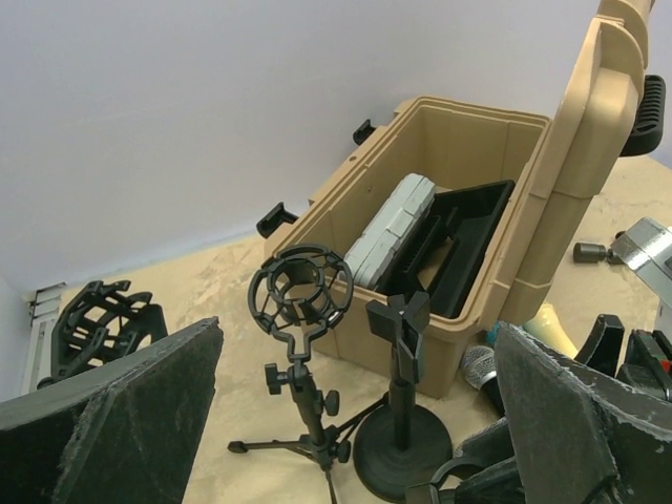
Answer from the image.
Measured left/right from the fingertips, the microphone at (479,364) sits 12.2 cm to the right.
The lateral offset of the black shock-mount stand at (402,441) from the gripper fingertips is 2.9 cm to the right.
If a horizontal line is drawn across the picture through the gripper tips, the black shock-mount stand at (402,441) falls below it.
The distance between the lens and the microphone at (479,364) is 53.1 cm.
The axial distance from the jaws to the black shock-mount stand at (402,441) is 8.8 cm.
